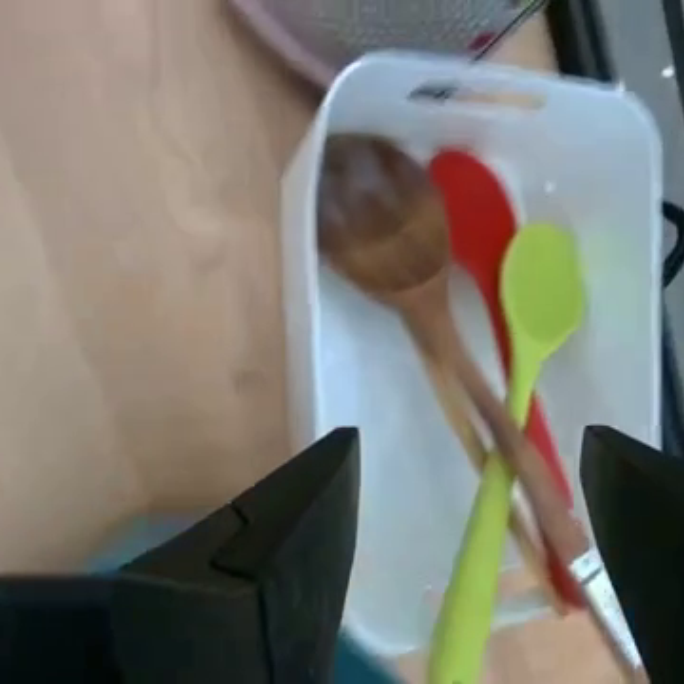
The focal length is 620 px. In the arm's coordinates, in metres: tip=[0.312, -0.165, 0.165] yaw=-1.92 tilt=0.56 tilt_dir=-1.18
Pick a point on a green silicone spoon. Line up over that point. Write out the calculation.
Green silicone spoon: pixel (540, 272)
Where the gripper would land: (301, 399)
Error right in the image ≈ 0.104 m
Error up in the image ≈ 0.051 m
Image right, in the arm's axes = (cos(yaw), sin(yaw)) = (cos(-1.92), sin(-1.92)) = (-0.342, -0.940)
Image up, in the arm's axes = (-sin(yaw), cos(yaw)) = (0.940, -0.342)
Move = error right × image right + error up × image up = 0.104 × (-0.342, -0.940) + 0.051 × (0.940, -0.342) = (0.012, -0.115) m
Goal = tip + move = (0.312, -0.165) + (0.012, -0.115) = (0.324, -0.280) m
Distance to move = √(0.012² + (-0.115)²) = 0.116 m
Lined up before moving (within 0.02 m)? 0.116 ≥ 0.02, so no
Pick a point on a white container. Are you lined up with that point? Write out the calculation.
White container: pixel (569, 143)
Where the gripper would land: (301, 399)
Error right in the image ≈ 0.114 m
Error up in the image ≈ 0.105 m
Image right, in the arm's axes = (cos(yaw), sin(yaw)) = (cos(-1.92), sin(-1.92)) = (-0.342, -0.940)
Image up, in the arm's axes = (-sin(yaw), cos(yaw)) = (0.940, -0.342)
Move = error right × image right + error up × image up = 0.114 × (-0.342, -0.940) + 0.105 × (0.940, -0.342) = (0.060, -0.143) m
Goal = tip + move = (0.312, -0.165) + (0.060, -0.143) = (0.372, -0.308) m
Distance to move = √(0.060² + (-0.143)²) = 0.155 m
Lined up (within 0.02 m)? 0.155 ≥ 0.02, so no
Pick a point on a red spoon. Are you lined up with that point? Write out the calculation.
Red spoon: pixel (479, 215)
Where the gripper would land: (301, 399)
Error right in the image ≈ 0.084 m
Error up in the image ≈ 0.076 m
Image right, in the arm's axes = (cos(yaw), sin(yaw)) = (cos(-1.92), sin(-1.92)) = (-0.342, -0.940)
Image up, in the arm's axes = (-sin(yaw), cos(yaw)) = (0.940, -0.342)
Move = error right × image right + error up × image up = 0.084 × (-0.342, -0.940) + 0.076 × (0.940, -0.342) = (0.043, -0.105) m
Goal = tip + move = (0.312, -0.165) + (0.043, -0.105) = (0.355, -0.270) m
Distance to move = √(0.043² + (-0.105)²) = 0.113 m
Lined up (within 0.02 m)? 0.113 ≥ 0.02, so no
